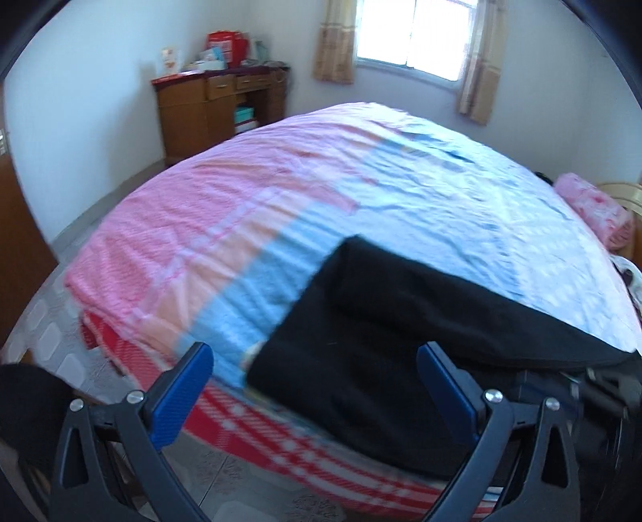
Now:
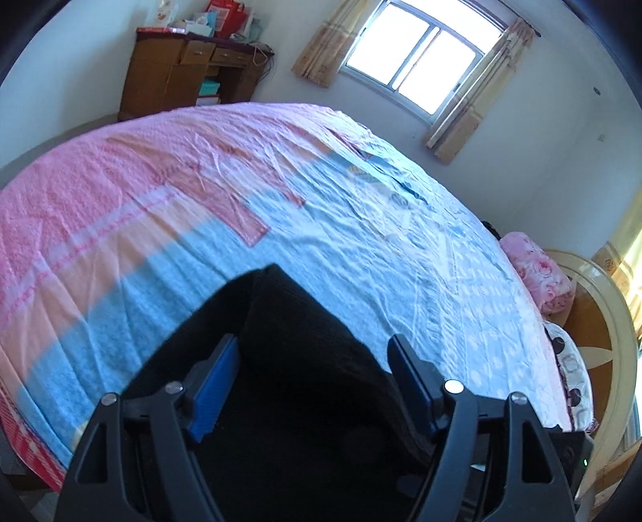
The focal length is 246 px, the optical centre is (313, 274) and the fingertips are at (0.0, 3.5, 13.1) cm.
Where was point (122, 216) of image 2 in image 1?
[247, 210]
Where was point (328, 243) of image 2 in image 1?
[405, 207]
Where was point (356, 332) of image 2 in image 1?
[442, 263]
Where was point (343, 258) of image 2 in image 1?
[419, 215]
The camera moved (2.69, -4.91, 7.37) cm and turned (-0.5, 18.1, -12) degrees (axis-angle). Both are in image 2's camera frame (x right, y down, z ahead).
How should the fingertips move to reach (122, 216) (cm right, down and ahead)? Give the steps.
Match in image 1: (247, 210)
Lens distortion: too large to triangulate
Depth by eye ≈ 16.3 cm
Right of the camera ≈ -16.7 cm
Down from the camera ≈ -5.1 cm
Offset = (right, down, depth) − fingertips = (-16.7, -5.1, 16.3) − (0.0, 3.5, 13.1) = (-16.7, -8.6, 3.2) cm
Would closing now pinch that exact spot? no
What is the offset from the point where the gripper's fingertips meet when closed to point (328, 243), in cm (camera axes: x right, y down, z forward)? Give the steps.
Match in image 1: (405, 207)
Lens distortion: too large to triangulate
Depth by eye ≈ 30.2 cm
Right of the camera = (x − centre x) × depth / focal length = (328 − 313) × 30.2 / 246 = 1.8 cm
Down from the camera = (y − centre y) × depth / focal length = (243 − 274) × 30.2 / 246 = -3.8 cm
Offset = (right, down, depth) − fingertips = (1.8, -3.8, 30.2) − (0.0, 3.5, 13.1) = (1.8, -7.3, 17.1) cm
Would closing now pinch that exact spot? no
